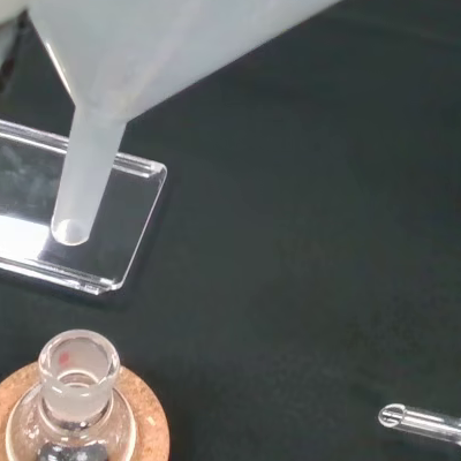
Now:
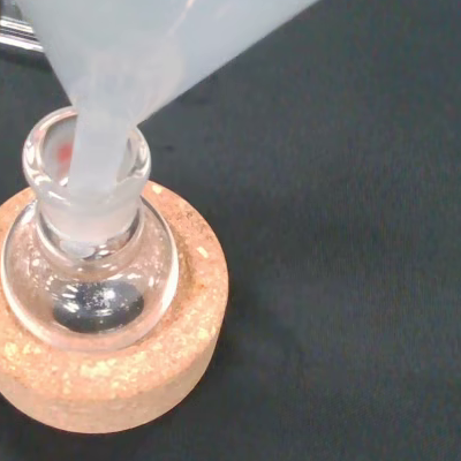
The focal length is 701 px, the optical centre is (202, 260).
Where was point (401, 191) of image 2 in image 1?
[316, 360]
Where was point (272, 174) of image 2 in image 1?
[214, 345]
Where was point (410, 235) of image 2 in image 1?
[321, 398]
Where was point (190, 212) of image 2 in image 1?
[143, 388]
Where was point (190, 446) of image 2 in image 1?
out of view
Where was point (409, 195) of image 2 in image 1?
[322, 363]
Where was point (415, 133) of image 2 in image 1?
[329, 310]
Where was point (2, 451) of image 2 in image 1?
out of view
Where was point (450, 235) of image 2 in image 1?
[352, 398]
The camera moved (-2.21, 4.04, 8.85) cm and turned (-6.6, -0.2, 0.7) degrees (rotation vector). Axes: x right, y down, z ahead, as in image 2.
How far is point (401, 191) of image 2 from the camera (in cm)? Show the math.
Match in image 1: (316, 360)
Lens distortion: small
Corrected for the turn = (316, 360) rotated by (6.6, 0.2, -0.7) degrees = (318, 277)
Disparity in y = 277 - 191 = 86 px
Pixels from centre = 277 - 260 = 17 px
Depth = (focal length * move down - pixels from centre * move ahead) / disparity = (701 * 4.04 - 17 * 8.85) / 86 = (2832.04 - 150.45) / 86 = 2681.59 / 86 = 31.2 cm
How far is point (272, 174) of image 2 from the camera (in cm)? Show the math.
Match in image 1: (214, 345)
Lens distortion: small
Corrected for the turn = (214, 345) rotated by (6.6, 0.2, -0.7) degrees = (217, 264)
Disparity in y = 264 - 174 = 90 px
Pixels from centre = 264 - 260 = 4 px
Depth = (focal length * move down - pixels from centre * move ahead) / disparity = (701 * 4.04 - 4 * 8.85) / 90 = (2832.04 - 35.4) / 90 = 2796.64 / 90 = 31.1 cm
